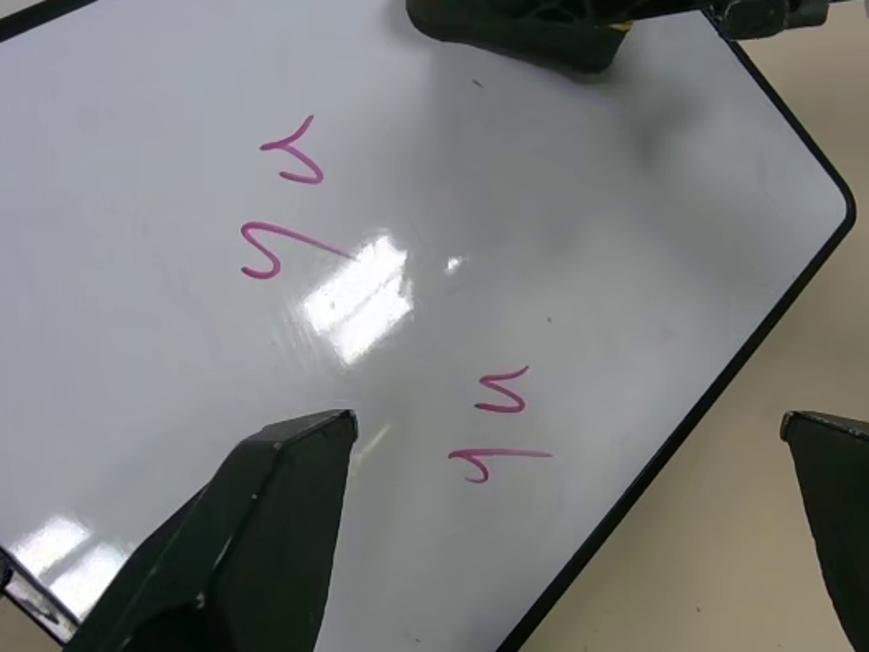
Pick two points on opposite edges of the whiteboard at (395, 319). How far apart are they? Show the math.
True size ≈ 19.2 cm
Endpoints: (32, 32), (627, 504)
Size in pixels = √((627 - 32)² + (504 - 32)²) = 759 px
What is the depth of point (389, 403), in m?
0.166
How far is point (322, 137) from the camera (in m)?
0.177
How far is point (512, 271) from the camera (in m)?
0.186
